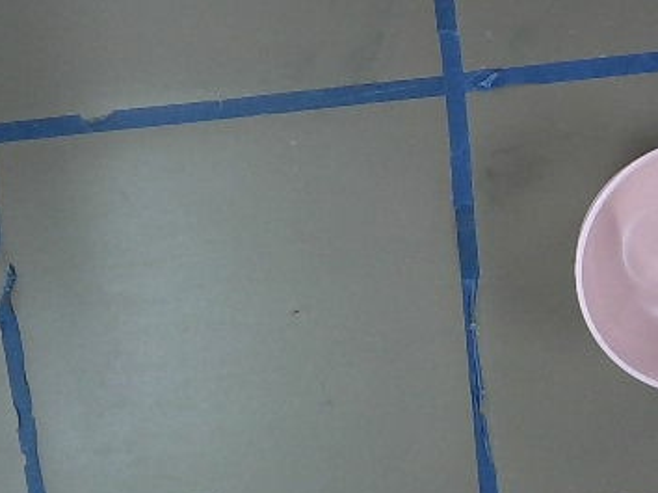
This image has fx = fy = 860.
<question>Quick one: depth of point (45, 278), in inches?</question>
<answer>18.4</answer>
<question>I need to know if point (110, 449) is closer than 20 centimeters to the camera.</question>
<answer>No</answer>
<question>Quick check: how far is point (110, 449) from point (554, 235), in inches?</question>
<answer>10.4</answer>
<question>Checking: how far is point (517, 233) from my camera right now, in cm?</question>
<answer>44.0</answer>
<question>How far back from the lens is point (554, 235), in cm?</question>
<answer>43.9</answer>
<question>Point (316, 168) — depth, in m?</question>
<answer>0.442</answer>
